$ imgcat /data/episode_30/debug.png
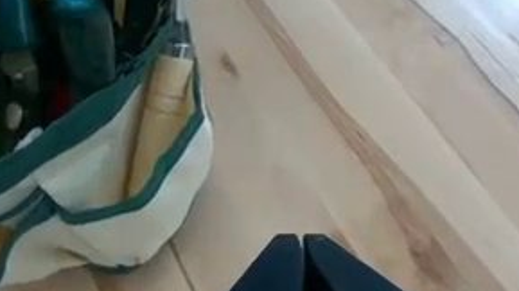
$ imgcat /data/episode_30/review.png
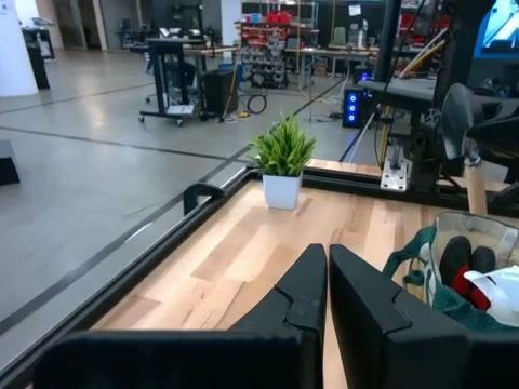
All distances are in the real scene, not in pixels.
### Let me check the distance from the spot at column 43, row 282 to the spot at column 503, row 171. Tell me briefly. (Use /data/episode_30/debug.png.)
Best guess: 10.6 inches.

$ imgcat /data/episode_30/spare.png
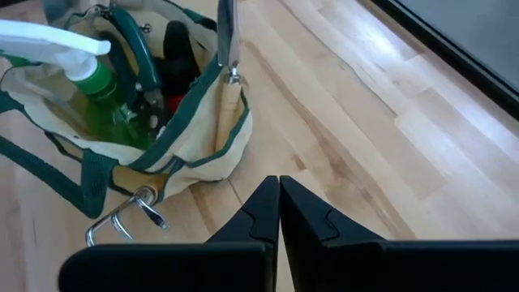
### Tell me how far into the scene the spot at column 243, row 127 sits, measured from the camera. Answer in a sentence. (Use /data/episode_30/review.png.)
The spot at column 243, row 127 sits about 168.3 inches away.

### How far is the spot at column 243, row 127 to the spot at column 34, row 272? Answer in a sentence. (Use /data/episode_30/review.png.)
It's about 111.1 inches.

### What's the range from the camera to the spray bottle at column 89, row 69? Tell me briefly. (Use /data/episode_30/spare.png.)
Maybe 8.8 inches.

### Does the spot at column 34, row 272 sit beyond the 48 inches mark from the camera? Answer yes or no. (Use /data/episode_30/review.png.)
yes

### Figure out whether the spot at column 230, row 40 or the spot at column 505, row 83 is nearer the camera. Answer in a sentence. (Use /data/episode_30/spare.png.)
The spot at column 230, row 40 is closer to the camera.

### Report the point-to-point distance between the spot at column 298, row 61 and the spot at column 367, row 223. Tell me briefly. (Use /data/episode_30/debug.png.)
Roughly 4.8 inches in a straight line.

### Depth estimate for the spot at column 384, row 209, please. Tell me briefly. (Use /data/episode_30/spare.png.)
11.4 inches or so.

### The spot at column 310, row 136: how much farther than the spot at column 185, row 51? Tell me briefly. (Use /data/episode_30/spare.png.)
3.8 inches behind.

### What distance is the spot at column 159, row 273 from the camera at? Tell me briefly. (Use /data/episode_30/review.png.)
19.5 inches or so.

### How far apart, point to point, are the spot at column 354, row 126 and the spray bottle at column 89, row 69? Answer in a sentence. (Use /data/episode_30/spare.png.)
That's roughly 11.6 inches.

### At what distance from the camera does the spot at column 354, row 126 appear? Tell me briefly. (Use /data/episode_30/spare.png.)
About 13.4 inches from the camera.

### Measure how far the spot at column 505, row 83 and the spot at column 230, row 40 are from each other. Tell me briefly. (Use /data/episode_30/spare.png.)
Somewhere around 15.0 inches.

